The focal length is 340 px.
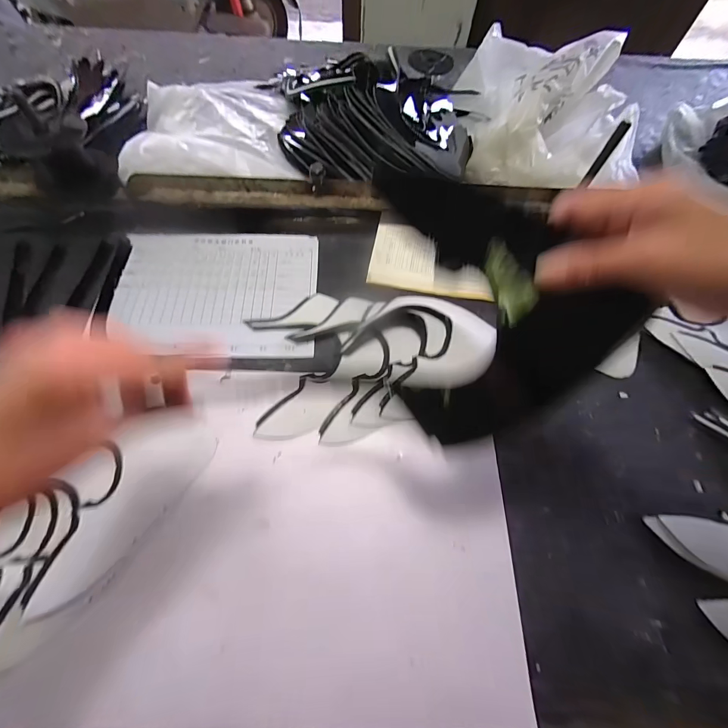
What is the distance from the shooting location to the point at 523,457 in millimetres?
370

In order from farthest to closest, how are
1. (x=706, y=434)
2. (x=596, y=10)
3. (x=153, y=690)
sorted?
(x=596, y=10) > (x=706, y=434) > (x=153, y=690)

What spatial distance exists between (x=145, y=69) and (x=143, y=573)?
0.971 metres

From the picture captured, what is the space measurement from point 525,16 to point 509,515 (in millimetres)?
2264

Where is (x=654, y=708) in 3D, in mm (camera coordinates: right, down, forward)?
(246, 292, 288)

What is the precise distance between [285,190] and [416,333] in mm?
291

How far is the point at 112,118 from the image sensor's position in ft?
1.944

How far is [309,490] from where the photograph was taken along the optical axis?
354mm

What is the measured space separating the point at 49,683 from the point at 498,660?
0.373m

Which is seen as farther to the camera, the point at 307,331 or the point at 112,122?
the point at 112,122

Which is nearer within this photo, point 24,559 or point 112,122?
point 24,559

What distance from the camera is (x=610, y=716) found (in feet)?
0.931

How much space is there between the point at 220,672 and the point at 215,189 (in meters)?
0.562

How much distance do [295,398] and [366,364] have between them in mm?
94

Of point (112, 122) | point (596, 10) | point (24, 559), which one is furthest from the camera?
point (596, 10)

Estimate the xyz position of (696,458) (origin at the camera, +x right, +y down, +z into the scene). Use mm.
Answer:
(370, 105, 379)

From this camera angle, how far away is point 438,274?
0.752 feet

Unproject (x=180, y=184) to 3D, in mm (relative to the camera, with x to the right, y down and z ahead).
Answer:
(-263, -257, 486)

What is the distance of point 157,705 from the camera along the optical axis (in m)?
0.275

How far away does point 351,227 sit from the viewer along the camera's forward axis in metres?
0.536

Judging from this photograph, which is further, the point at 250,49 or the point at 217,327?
the point at 250,49

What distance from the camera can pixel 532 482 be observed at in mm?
364

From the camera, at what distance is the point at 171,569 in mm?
322
